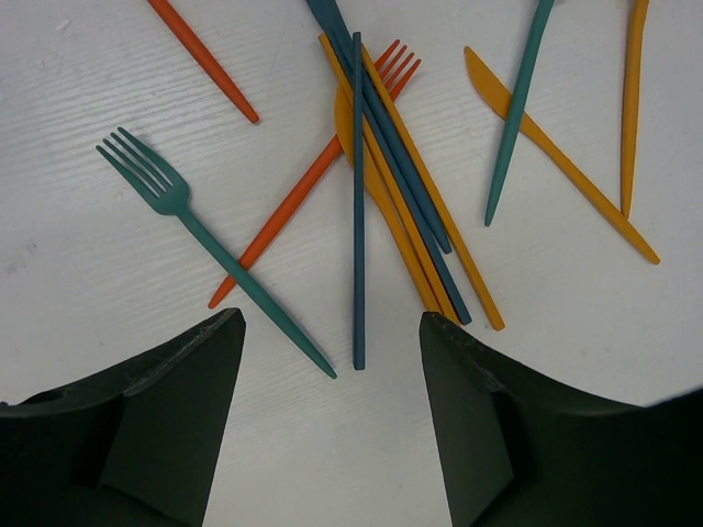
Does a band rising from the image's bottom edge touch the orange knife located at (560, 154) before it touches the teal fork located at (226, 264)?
no

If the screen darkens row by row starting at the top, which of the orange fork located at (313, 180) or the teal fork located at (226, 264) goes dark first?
the orange fork

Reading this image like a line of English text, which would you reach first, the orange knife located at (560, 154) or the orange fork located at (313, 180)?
the orange fork

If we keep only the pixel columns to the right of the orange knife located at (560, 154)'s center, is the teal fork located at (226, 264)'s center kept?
no

